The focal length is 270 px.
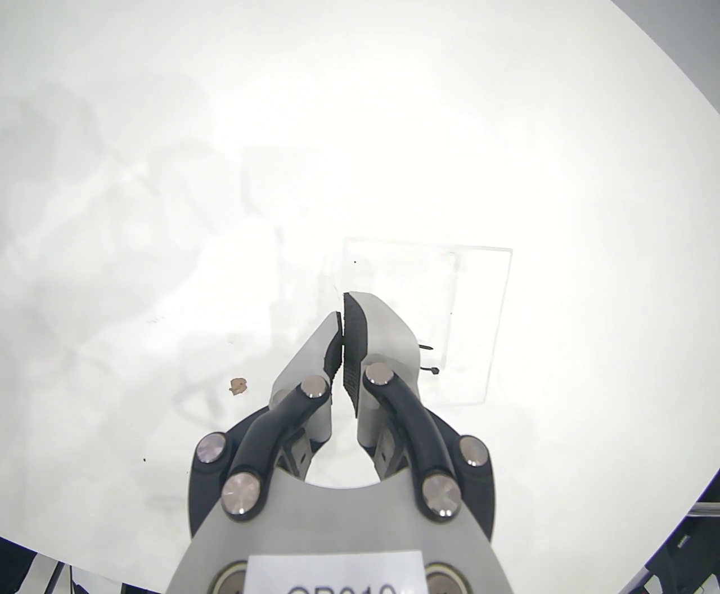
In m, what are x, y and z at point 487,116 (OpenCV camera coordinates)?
(0.092, -0.123, 0.172)

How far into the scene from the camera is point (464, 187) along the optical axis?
0.593 feet

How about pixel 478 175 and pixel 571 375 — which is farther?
pixel 571 375

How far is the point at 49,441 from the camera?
18.8 centimetres

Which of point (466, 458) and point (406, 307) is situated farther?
point (406, 307)

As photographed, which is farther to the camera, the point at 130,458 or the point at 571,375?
the point at 571,375

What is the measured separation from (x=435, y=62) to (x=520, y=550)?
1.379 feet

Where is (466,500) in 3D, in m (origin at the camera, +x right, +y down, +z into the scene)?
(0.026, 0.044, 0.060)

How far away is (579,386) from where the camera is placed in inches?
8.78

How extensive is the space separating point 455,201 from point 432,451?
0.544 feet

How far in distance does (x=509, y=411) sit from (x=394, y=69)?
26.4 cm

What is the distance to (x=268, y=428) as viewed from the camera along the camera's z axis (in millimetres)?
69

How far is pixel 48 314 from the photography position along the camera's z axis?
0.170m

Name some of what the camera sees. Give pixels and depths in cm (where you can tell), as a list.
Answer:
- small brown crumb (239, 385): 19.5 cm
- clear rectangular sheet (478, 315)

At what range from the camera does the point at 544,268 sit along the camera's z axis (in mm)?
199

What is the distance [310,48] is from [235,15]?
47mm

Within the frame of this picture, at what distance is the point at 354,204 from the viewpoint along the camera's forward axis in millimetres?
177

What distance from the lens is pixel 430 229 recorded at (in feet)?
0.607
